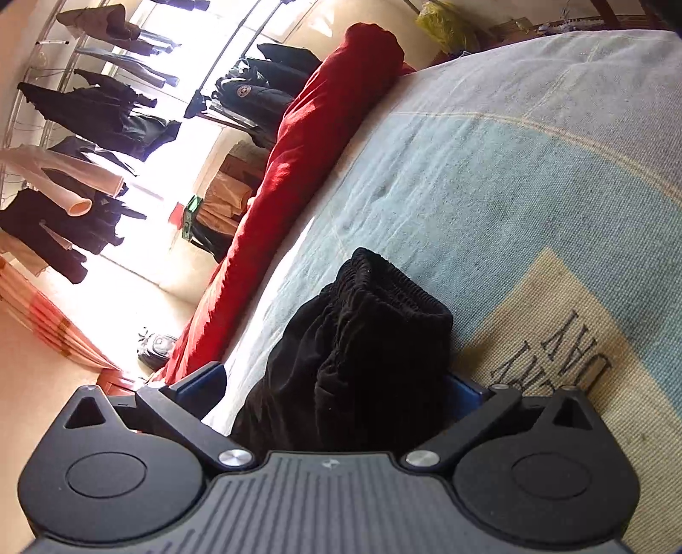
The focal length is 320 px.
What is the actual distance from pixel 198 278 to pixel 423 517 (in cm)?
289.9

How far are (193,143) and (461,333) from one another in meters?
2.543

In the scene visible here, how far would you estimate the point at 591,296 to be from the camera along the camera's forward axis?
89 millimetres

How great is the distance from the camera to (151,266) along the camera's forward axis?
8.524 ft

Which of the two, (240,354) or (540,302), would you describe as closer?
(540,302)

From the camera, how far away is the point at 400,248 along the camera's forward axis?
0.234 metres

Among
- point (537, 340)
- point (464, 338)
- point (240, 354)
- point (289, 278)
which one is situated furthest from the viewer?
point (240, 354)

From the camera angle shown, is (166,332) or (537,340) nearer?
(537,340)

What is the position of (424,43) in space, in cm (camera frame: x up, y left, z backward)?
(180.9, -66.8, -169.9)

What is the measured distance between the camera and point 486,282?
0.473ft

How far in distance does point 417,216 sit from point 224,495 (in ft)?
0.747

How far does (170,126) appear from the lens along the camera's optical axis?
1.747 metres

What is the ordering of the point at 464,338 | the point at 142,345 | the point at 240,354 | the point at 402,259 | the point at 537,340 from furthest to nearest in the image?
the point at 142,345, the point at 240,354, the point at 402,259, the point at 464,338, the point at 537,340

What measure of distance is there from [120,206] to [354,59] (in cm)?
229.3

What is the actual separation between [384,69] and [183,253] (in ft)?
7.982

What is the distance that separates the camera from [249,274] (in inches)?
28.75

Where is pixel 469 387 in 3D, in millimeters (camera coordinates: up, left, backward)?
(-31, -46, -96)

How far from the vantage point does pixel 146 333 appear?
2.186 m

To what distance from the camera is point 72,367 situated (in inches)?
59.22

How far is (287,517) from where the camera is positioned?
0.041m

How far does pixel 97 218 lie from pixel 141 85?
975 mm

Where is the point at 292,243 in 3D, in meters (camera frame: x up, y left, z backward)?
(0.097, 0.076, -0.602)

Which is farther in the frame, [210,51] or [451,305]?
[210,51]
